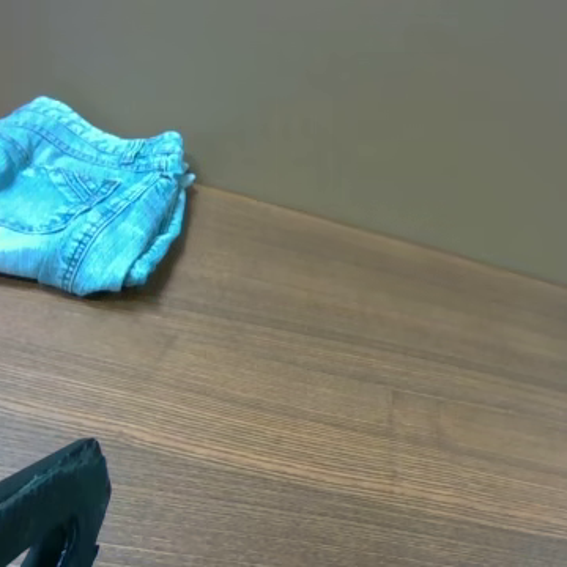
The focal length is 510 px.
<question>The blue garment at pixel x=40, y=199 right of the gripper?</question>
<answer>No.</answer>
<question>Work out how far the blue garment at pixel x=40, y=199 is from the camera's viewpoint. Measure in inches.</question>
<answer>16.7</answer>
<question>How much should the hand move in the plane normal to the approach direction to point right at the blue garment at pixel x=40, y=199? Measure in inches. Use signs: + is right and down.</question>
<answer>[-10.5, 2.0]</answer>
